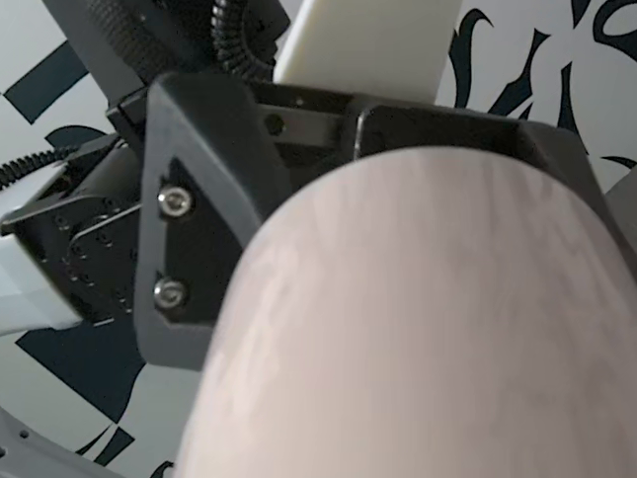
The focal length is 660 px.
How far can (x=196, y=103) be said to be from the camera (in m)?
0.157

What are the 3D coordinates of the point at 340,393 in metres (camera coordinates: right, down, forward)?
(0.003, 0.016, 0.073)

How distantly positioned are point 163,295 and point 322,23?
0.246 feet

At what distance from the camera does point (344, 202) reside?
9.8 cm

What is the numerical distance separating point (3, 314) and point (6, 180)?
0.061 meters

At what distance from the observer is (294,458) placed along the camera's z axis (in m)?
0.070

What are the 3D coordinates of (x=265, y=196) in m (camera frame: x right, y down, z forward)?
(-0.009, -0.008, 0.136)

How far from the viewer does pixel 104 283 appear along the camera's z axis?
1.053ft

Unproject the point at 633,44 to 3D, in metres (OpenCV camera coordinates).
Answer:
(0.384, -0.222, 0.746)

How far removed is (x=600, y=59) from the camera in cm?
74.7

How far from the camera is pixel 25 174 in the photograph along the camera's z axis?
36.0 centimetres

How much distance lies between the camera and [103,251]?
0.313 meters

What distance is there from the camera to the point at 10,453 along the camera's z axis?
0.466m

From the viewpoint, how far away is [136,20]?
0.237 metres
